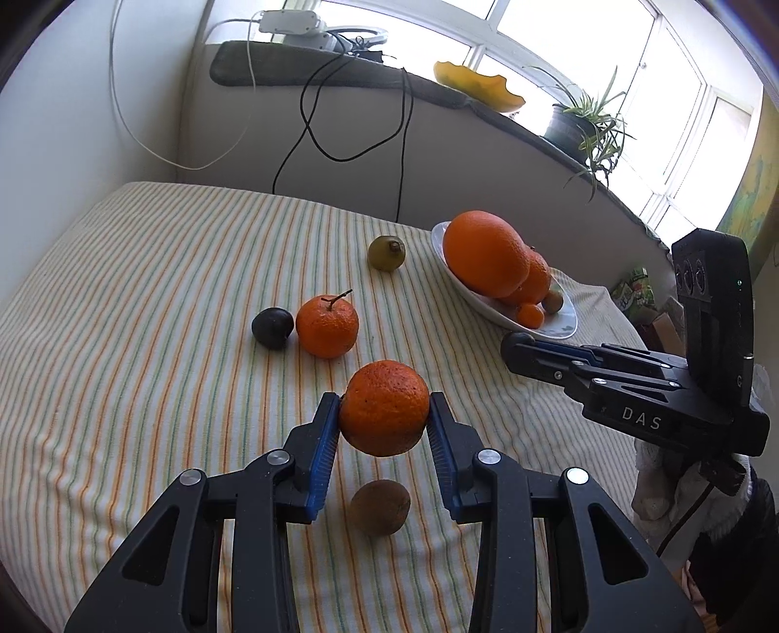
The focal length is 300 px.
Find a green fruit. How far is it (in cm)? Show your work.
Location: (386, 252)
Edge pixels: (367, 254), (405, 254)
Apparent size = 405 - 367 = 38 px
Physical size ≈ 3.3 cm
Depth = focal length × physical size / apparent size = 300 × 3.3 / 38 = 26.1 cm
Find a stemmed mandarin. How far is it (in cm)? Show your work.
Location: (327, 325)
Edge pixels: (320, 295), (336, 358)
Apparent size = √((336 - 320)² + (358 - 295)²) = 65 px
Physical size ≈ 3.7 cm
Depth = focal length × physical size / apparent size = 300 × 3.7 / 65 = 17.1 cm
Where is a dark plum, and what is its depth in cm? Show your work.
Location: (273, 327)
Edge pixels: (263, 346), (280, 307)
Apparent size = √((280 - 263)² + (346 - 307)²) = 43 px
Physical size ≈ 2.5 cm
Depth = focal length × physical size / apparent size = 300 × 2.5 / 43 = 17.4 cm
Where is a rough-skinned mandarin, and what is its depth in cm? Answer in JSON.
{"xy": [385, 424], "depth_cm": 9.8}
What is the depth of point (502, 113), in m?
0.44
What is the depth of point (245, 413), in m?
0.13
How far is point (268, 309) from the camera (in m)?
0.17
